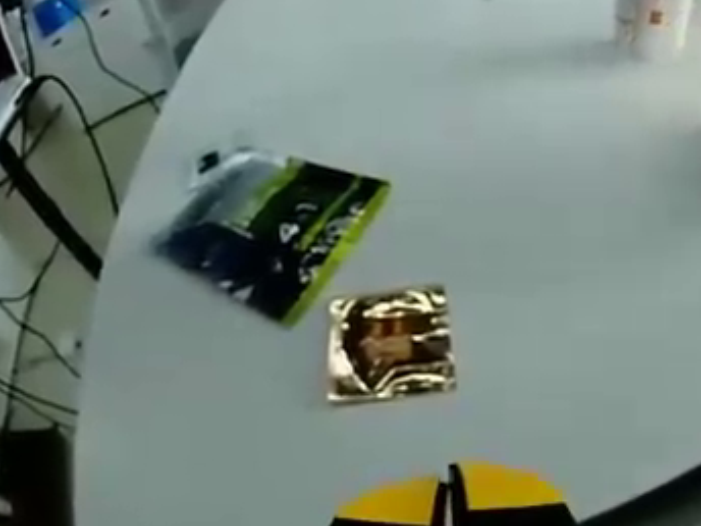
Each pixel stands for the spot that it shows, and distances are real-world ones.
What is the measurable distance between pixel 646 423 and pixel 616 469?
28 mm

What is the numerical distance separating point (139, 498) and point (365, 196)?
0.24 metres

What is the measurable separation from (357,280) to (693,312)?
0.19 metres

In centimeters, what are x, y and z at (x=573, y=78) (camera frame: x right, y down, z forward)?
(19.3, -17.0, 32.8)

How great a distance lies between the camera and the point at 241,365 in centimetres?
23.6

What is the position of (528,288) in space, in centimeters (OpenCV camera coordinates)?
(9.4, 1.4, 21.7)

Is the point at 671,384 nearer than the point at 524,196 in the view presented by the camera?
Yes

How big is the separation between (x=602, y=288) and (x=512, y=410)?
85 millimetres

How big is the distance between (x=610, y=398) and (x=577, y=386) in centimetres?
1.7

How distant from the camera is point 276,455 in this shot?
7.86 inches

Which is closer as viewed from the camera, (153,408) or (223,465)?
(223,465)

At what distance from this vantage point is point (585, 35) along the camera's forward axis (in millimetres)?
377

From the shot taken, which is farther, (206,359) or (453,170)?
(453,170)

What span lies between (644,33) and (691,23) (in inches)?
7.82

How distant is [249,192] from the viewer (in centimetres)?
31.9

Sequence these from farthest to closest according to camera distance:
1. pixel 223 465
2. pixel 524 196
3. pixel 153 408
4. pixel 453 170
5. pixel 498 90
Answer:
pixel 498 90, pixel 453 170, pixel 524 196, pixel 153 408, pixel 223 465

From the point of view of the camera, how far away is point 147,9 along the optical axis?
3.061 feet

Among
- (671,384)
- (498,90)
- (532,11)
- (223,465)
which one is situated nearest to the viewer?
(671,384)

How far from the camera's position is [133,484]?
0.680 feet

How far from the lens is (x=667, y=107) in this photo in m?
0.28

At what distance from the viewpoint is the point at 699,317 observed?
175 millimetres

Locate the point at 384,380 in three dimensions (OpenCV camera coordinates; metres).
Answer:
(0.015, 0.058, 0.209)

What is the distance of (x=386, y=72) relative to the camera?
0.39 metres
